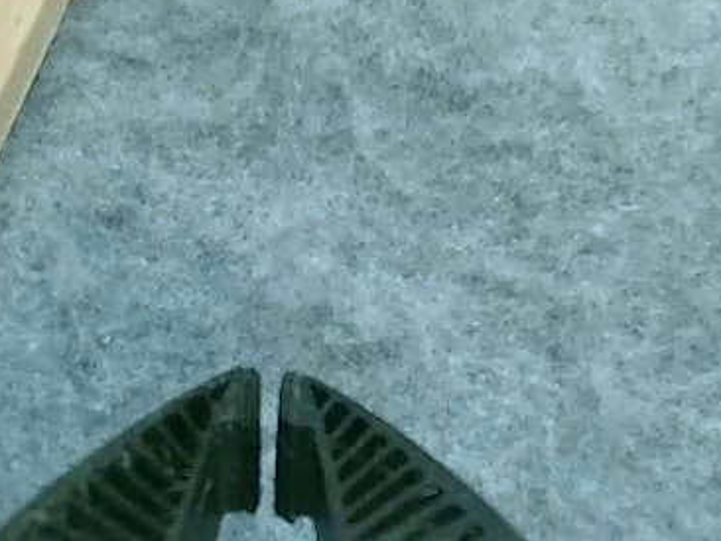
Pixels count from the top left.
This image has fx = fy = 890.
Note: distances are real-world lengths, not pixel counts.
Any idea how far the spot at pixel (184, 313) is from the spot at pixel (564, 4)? 0.088 m
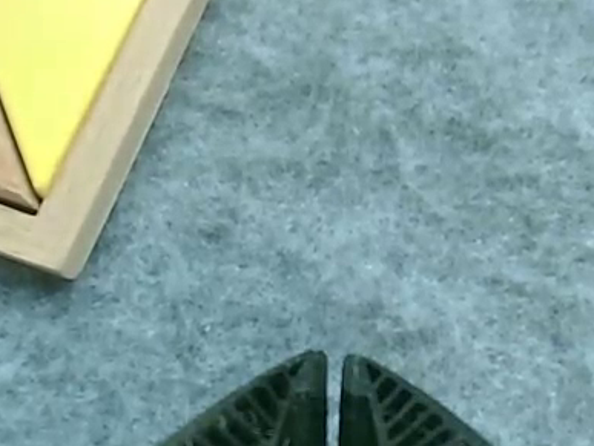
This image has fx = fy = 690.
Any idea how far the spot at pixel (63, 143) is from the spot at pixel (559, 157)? 0.108 m
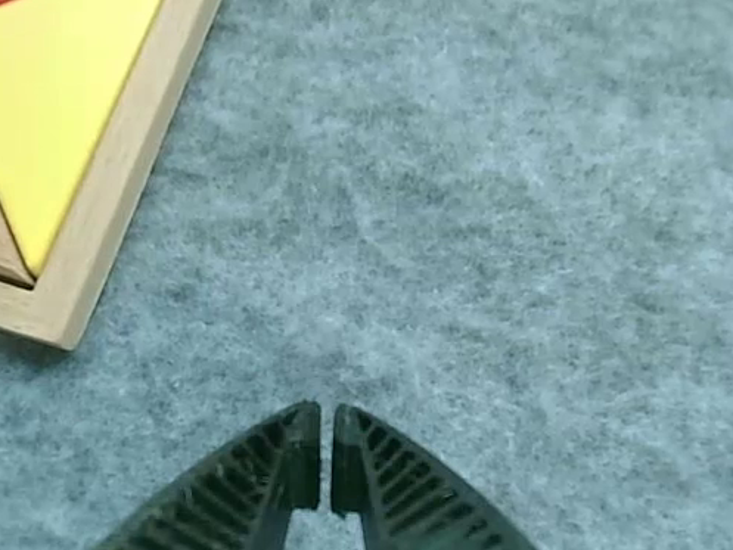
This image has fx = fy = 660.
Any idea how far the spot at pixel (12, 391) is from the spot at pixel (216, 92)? 0.084 m
